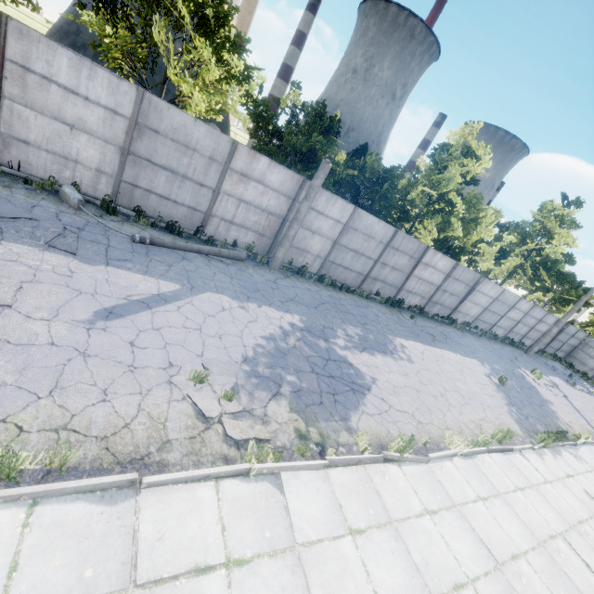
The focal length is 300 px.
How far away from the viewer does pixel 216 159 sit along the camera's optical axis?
10469 millimetres

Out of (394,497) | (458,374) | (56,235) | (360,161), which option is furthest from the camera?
(360,161)

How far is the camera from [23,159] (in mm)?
8742

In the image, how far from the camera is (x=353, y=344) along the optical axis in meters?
10.1

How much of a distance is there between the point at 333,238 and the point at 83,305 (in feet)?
34.5

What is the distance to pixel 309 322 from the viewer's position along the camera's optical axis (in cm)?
995

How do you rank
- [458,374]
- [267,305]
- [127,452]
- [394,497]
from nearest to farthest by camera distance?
[127,452]
[394,497]
[267,305]
[458,374]

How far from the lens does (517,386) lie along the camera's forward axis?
15.6m

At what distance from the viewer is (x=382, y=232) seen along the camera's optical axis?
48.4ft

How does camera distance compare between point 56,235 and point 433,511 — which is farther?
point 56,235

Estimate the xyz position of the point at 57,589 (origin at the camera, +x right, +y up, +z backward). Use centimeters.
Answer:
(-219, -267, -271)

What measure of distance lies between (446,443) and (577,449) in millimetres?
9075

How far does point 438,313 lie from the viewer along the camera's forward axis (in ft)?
64.7

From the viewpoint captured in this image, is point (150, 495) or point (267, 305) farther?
point (267, 305)

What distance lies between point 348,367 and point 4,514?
7.26 metres

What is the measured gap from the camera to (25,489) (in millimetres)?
3080

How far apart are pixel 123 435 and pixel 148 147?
356 inches

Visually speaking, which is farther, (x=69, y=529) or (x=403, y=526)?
(x=403, y=526)

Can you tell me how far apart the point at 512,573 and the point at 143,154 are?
1379 cm

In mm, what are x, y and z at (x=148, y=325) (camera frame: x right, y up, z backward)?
(-3078, -585, -6137)

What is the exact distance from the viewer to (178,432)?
452cm

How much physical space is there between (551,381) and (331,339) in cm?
2023

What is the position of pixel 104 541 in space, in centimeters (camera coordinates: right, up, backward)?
(-203, -258, -313)
